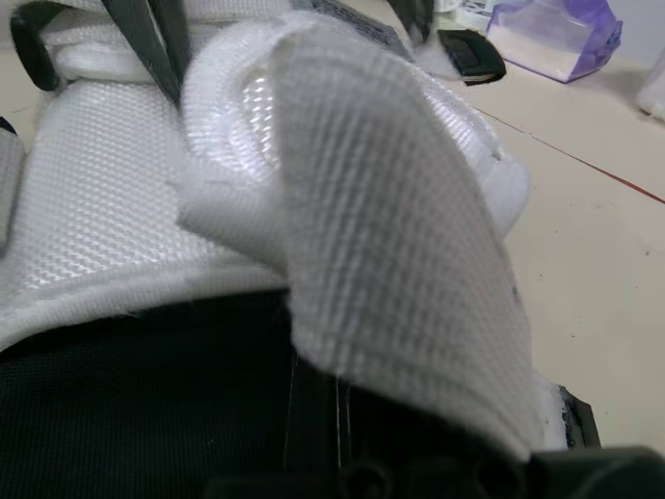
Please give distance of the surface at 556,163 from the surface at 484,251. 27.6 centimeters
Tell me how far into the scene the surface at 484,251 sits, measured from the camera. 6.2 centimeters
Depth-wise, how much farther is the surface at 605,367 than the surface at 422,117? 10.9 centimeters
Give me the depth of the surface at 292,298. 6.4 centimeters
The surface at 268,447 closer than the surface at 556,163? yes
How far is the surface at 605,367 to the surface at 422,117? 16.5 centimeters
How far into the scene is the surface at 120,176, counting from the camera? 8.7 centimeters
